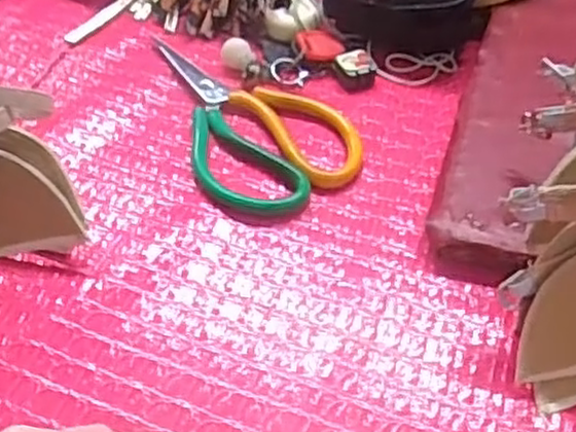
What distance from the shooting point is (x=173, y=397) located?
0.357 meters

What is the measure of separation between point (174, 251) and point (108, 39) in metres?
0.217

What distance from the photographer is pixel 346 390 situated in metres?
0.361

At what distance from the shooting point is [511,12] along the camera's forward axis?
550 mm

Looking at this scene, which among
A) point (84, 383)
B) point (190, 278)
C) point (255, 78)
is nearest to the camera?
point (84, 383)

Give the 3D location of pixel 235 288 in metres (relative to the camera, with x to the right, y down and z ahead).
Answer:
(-0.029, 0.039, 0.402)

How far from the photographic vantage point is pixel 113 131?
487 millimetres

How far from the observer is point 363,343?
1.245 feet

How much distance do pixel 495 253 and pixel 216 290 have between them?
0.494ft

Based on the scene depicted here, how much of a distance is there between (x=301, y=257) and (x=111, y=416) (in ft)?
0.443

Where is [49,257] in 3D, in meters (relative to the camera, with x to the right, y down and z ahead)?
(-0.134, 0.023, 0.412)

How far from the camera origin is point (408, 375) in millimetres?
368

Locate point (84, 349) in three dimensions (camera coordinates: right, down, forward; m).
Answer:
(-0.103, 0.068, 0.374)

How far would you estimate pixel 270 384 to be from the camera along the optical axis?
0.362 metres

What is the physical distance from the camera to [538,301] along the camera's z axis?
1.172 feet

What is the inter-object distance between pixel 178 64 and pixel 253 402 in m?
0.266

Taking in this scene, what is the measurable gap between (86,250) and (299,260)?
0.393 feet

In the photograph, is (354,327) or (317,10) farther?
(317,10)

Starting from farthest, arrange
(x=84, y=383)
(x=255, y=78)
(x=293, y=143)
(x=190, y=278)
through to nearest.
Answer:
(x=255, y=78)
(x=293, y=143)
(x=190, y=278)
(x=84, y=383)

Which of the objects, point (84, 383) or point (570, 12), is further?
point (570, 12)

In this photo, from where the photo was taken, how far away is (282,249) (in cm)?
42.2

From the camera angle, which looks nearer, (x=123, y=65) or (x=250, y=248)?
(x=250, y=248)

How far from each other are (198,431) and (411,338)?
11.7cm
